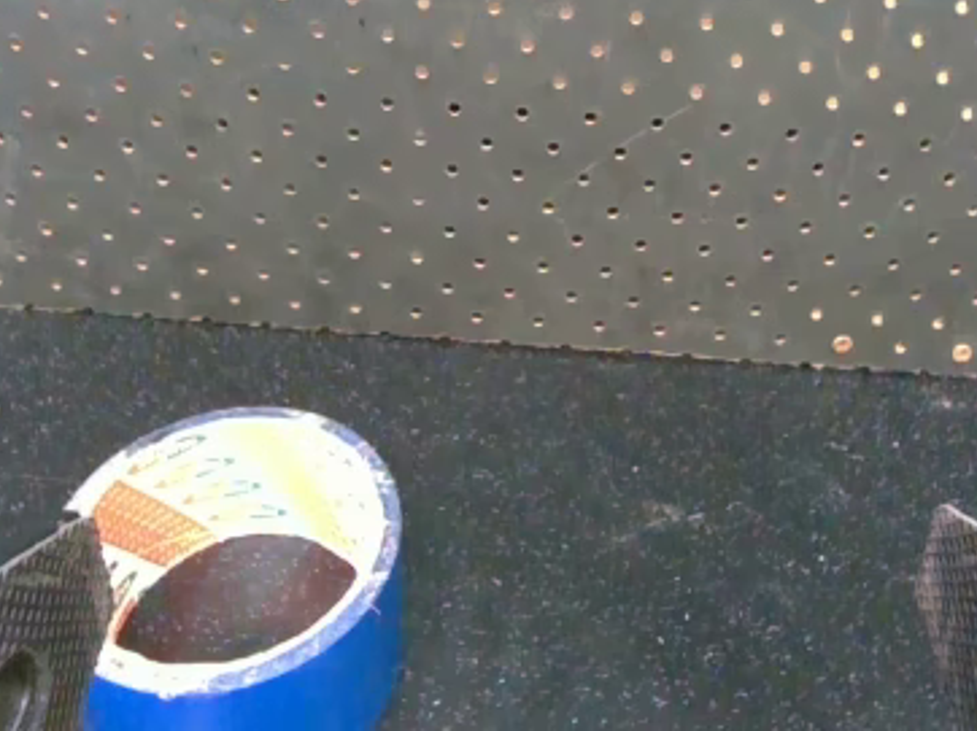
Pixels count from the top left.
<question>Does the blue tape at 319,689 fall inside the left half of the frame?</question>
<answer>Yes.</answer>
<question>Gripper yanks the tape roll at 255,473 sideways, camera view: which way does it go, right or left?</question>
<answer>Right.</answer>
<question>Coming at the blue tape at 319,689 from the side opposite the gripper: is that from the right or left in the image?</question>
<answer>Left.</answer>
